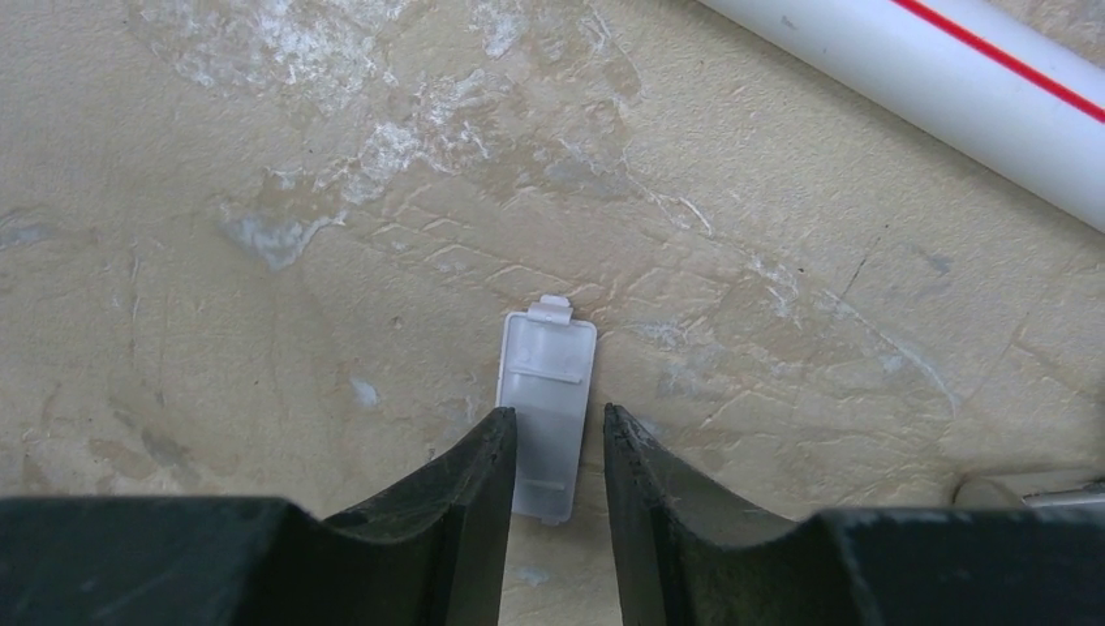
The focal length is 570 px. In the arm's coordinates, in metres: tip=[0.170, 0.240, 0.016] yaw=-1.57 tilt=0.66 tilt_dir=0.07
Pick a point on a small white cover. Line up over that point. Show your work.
Small white cover: at (546, 361)
Going straight down, the gripper lands at: (556, 418)
Offset right in the image ≈ -0.003 m
Offset up in the image ≈ 0.015 m
Image right, in the arm's axes = (cos(yaw), sin(yaw)) = (cos(-1.57), sin(-1.57)) = (0.001, -1.000)
Image up, in the arm's axes = (-sin(yaw), cos(yaw)) = (1.000, 0.001)
Move = offset right · image right + offset up · image up = -0.003 · (0.001, -1.000) + 0.015 · (1.000, 0.001) = (0.015, 0.003) m
New position = tip + move = (0.170, 0.240) + (0.015, 0.003) = (0.185, 0.243) m
Distance to move = √(0.015² + 0.003²) = 0.015 m
Lined up before the move (within 0.02 m)? 0.015 < 0.02, so yes
